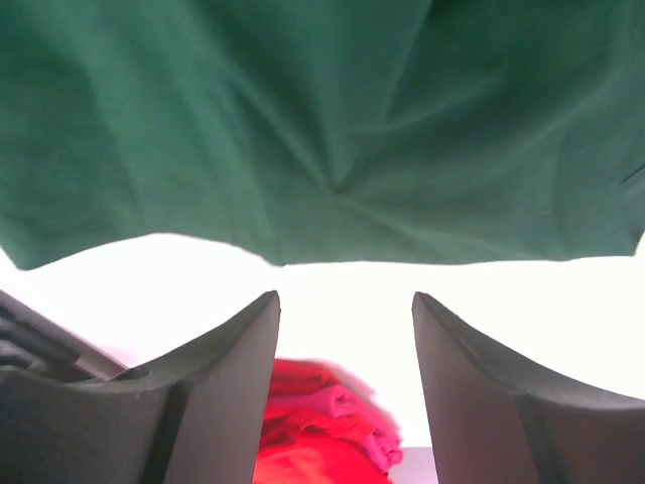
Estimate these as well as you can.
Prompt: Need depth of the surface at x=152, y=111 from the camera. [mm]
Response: 157 mm

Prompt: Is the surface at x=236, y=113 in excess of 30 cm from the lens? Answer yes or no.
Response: no

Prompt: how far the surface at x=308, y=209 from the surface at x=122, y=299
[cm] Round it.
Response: 17 cm

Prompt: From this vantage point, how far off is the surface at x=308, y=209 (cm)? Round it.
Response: 19 cm

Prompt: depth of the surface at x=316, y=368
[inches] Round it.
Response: 13 in

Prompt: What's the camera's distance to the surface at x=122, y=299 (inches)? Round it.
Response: 11 in

